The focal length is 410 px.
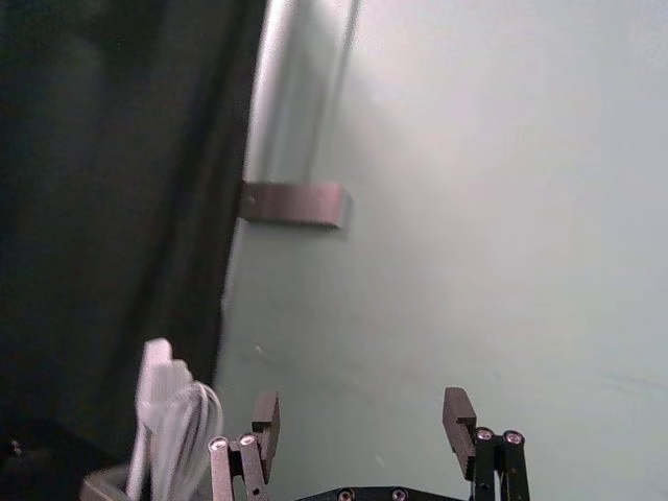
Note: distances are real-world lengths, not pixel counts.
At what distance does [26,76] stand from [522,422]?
992mm

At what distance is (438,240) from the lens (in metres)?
0.768

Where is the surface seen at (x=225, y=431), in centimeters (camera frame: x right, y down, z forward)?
(-24.6, 41.3, 93.8)

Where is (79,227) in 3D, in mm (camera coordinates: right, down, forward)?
(-470, -46, 756)

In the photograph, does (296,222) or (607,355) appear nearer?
(607,355)

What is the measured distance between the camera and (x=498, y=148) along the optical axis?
0.741m

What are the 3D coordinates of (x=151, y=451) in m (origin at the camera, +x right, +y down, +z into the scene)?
(-0.135, 0.148, 0.302)

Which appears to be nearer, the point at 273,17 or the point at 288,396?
the point at 288,396

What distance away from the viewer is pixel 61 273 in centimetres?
74.5

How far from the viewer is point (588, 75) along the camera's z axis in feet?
2.264

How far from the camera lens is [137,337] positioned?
2.789 ft

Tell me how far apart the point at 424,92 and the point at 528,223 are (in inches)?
13.21

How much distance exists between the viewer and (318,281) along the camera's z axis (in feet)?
2.877

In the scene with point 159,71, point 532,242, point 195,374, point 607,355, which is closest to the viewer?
point 607,355

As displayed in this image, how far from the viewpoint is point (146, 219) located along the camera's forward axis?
33.01 inches

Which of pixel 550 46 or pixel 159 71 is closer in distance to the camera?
pixel 550 46

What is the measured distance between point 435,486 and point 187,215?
0.723m

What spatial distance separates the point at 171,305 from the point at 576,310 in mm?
776

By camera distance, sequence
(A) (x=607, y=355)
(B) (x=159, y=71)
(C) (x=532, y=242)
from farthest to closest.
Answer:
1. (B) (x=159, y=71)
2. (C) (x=532, y=242)
3. (A) (x=607, y=355)

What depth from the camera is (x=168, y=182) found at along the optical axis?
86.0 cm

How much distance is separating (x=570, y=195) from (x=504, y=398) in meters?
0.354

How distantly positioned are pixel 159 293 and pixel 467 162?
68.1 cm

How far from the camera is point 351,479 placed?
2.569 ft
